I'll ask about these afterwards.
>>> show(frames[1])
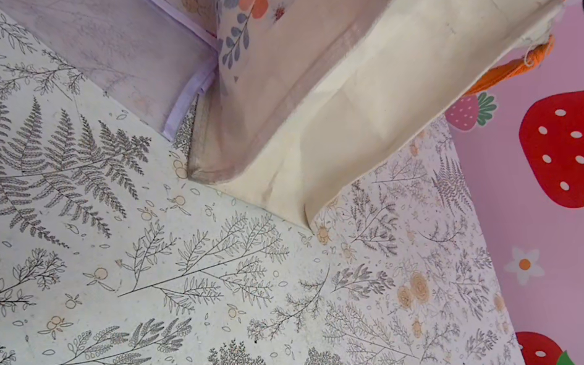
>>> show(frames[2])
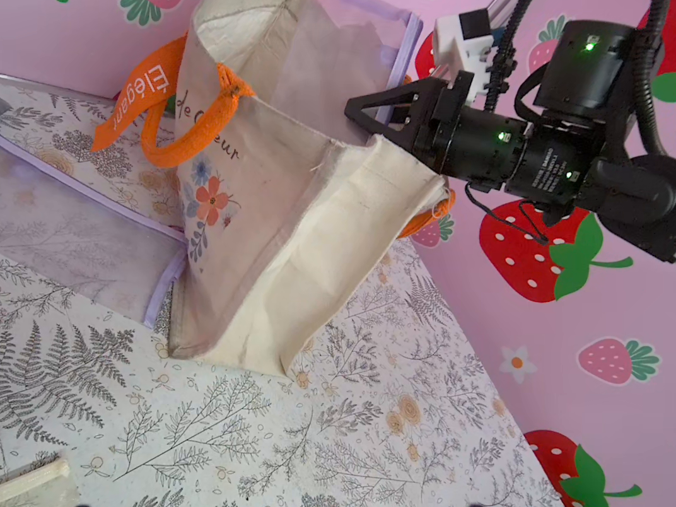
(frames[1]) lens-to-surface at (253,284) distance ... 35 cm.
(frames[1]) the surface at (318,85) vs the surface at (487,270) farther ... The surface at (487,270).
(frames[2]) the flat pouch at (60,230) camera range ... 39 cm.
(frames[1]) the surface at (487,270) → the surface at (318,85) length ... 50 cm.
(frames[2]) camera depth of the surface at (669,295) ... 64 cm.
